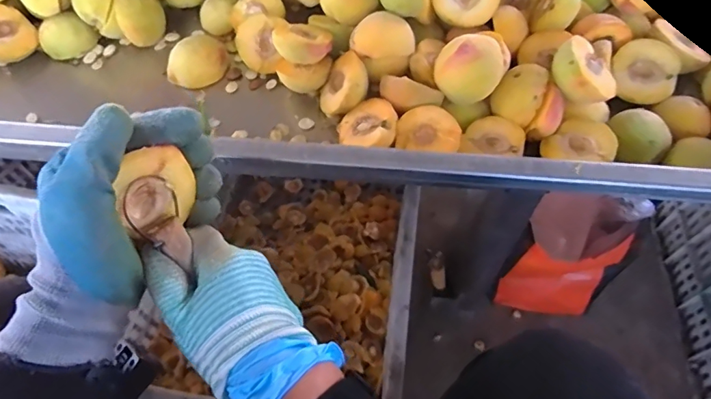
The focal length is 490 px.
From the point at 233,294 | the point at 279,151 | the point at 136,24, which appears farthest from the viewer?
the point at 136,24

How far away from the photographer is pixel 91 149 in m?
0.272

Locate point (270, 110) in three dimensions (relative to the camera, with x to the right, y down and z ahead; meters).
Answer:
(-0.088, -0.092, 0.503)

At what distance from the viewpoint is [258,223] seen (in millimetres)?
868

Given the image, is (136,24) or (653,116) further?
(136,24)

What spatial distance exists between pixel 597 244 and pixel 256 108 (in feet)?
1.578

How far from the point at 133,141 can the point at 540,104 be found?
33.0cm

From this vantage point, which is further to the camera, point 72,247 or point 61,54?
point 61,54

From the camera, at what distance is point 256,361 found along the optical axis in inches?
11.26

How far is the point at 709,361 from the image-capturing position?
0.695 meters

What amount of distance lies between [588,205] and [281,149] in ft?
1.555

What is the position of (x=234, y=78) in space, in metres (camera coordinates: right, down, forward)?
(-0.129, -0.129, 0.522)

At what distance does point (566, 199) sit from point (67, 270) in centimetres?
62.5

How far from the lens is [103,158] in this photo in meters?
0.272

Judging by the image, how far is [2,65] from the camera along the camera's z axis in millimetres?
539

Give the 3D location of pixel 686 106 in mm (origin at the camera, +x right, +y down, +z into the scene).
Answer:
(307, -86, 452)

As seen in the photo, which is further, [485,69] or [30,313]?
[485,69]

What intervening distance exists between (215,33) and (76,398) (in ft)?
1.360

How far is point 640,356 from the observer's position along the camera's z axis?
735mm

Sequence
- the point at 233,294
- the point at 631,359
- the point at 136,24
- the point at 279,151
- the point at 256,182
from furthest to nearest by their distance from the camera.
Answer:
the point at 256,182, the point at 631,359, the point at 136,24, the point at 279,151, the point at 233,294

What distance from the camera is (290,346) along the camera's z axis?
0.297 metres

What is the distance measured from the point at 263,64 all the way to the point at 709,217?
66.2 centimetres

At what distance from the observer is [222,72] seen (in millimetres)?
520
